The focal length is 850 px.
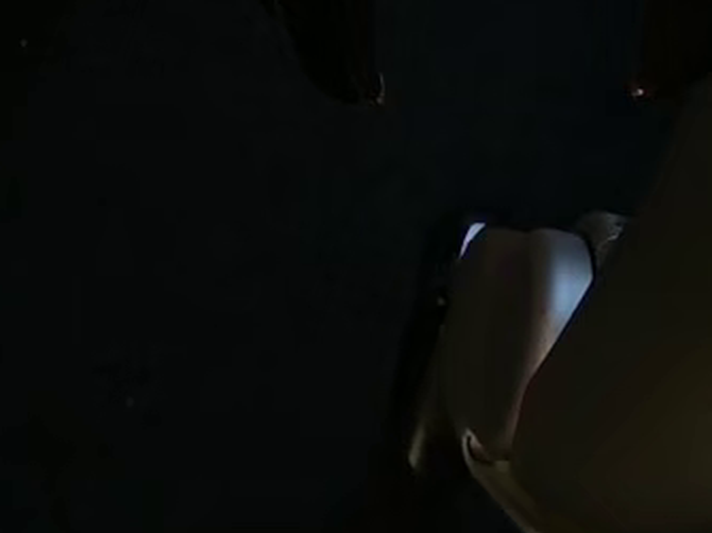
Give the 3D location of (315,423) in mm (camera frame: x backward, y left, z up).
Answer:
(-608, 27, -109)

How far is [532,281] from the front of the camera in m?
0.320

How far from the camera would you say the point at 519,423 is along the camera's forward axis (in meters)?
0.283

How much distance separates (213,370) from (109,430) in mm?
77

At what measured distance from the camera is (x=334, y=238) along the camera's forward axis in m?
0.635

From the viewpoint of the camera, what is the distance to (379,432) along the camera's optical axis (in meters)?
0.605

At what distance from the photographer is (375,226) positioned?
0.638 m

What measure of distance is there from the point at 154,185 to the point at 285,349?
0.512ft

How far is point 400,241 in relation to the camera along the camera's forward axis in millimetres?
636

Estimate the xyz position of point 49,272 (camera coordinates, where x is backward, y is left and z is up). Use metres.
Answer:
(-0.617, 0.214, -0.003)

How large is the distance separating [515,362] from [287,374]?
0.328m

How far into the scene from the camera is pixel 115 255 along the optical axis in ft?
2.045

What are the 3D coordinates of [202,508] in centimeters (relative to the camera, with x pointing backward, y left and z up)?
(-58.4, 10.0, -15.9)

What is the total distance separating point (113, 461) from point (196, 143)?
0.764ft

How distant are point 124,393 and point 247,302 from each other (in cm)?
10.3

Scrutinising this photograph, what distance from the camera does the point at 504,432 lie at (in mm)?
301

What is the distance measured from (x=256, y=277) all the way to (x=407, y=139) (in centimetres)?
15.7

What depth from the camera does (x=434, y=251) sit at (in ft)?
2.076
